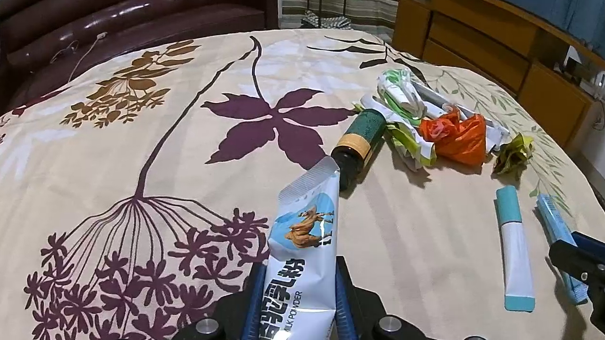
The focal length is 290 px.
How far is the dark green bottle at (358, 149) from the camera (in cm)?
18.5
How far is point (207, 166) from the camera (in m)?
0.19
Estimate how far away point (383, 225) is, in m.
0.16
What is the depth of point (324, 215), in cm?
11.7
